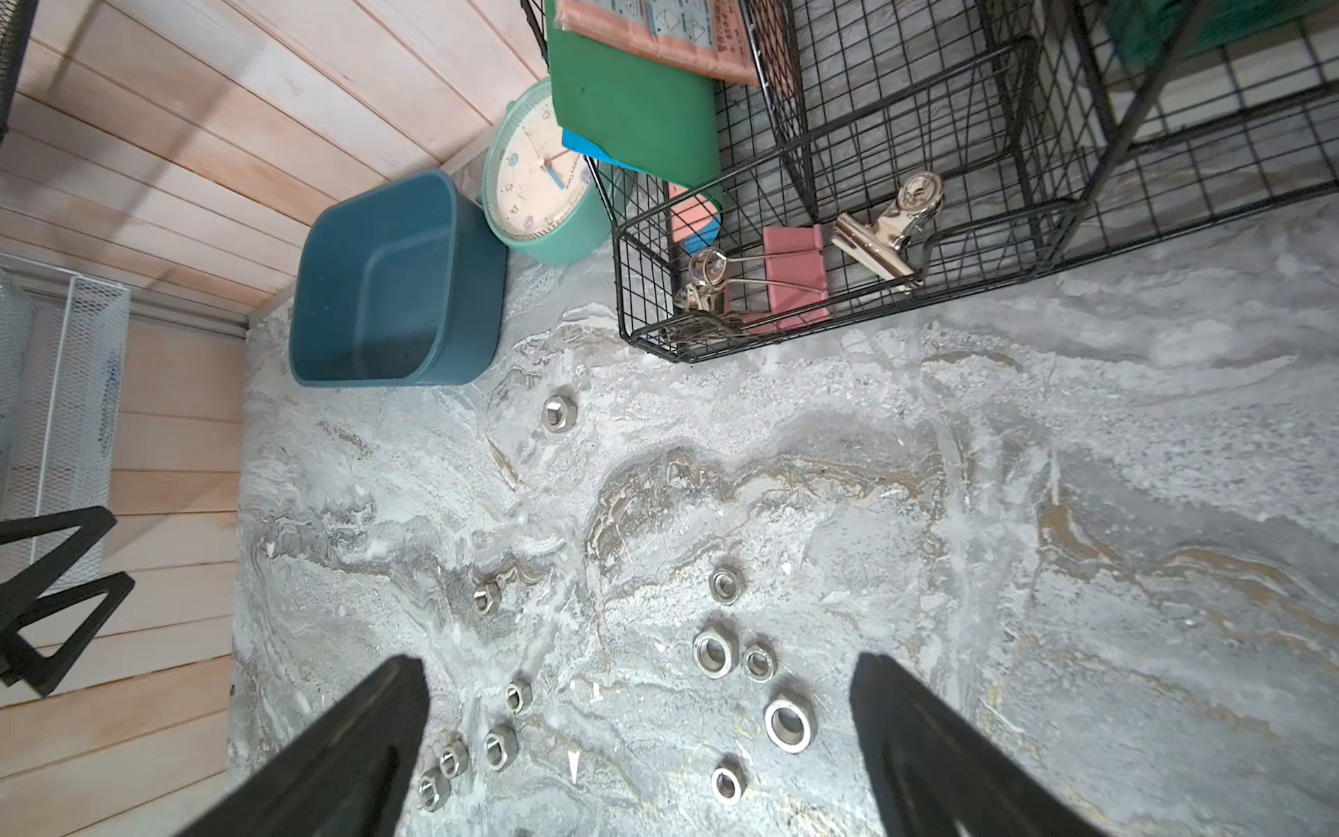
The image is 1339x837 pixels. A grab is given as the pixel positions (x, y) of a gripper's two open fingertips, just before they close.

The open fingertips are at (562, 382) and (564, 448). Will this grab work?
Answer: Yes

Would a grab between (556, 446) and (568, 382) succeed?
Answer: Yes

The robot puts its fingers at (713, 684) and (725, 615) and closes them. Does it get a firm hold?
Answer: Yes

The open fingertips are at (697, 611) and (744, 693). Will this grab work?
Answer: Yes

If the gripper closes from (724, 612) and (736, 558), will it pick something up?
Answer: Yes

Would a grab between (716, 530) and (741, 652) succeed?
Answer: No

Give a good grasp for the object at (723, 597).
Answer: [[683, 568], [777, 605]]

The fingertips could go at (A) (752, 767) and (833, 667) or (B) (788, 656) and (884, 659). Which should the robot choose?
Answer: A

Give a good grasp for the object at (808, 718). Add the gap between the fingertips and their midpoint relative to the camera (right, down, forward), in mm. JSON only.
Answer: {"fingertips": [[753, 681], [834, 759]], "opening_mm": 49, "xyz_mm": [80, 152, 249]}

